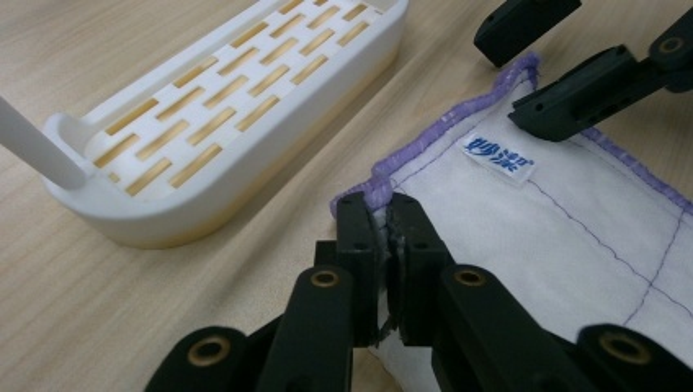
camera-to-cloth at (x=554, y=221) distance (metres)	0.128
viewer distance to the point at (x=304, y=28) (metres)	0.163
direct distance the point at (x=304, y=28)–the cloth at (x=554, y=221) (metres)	0.133
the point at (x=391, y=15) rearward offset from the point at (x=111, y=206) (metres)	0.049
